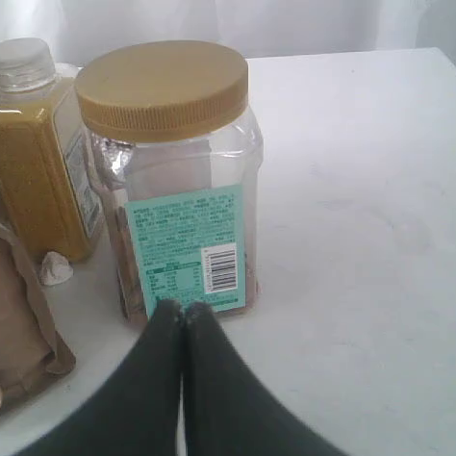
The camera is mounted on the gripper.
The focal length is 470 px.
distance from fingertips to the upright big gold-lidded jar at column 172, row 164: 13.4 cm
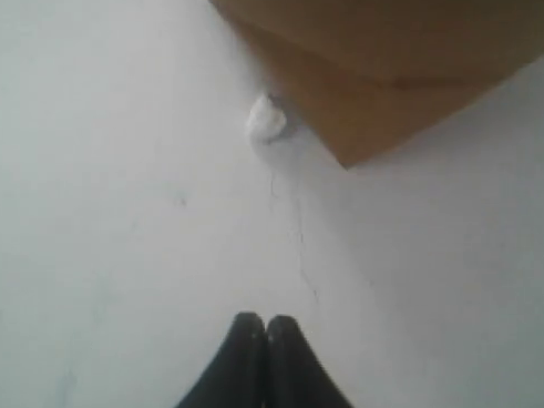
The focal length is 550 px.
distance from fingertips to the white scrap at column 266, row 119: 19.0 cm
